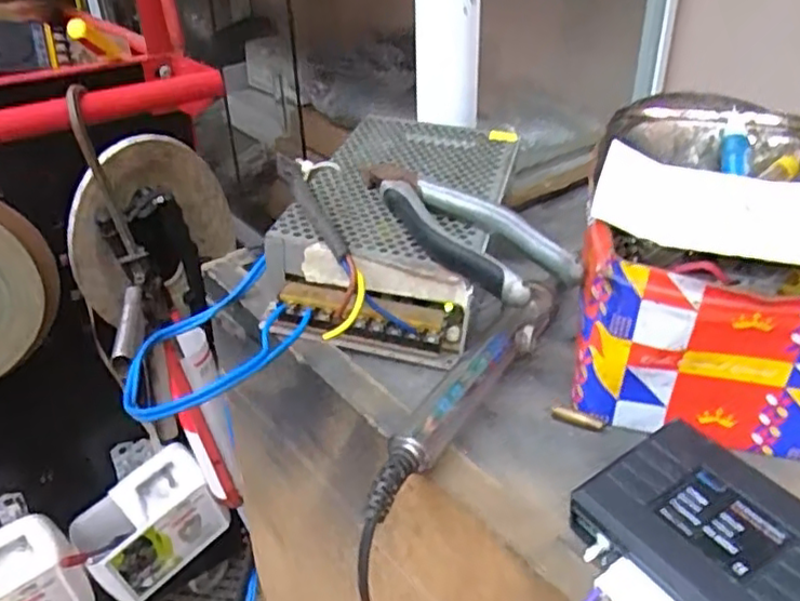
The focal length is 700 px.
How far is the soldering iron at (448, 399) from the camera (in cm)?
32.6
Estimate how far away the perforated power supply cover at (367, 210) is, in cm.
43.3
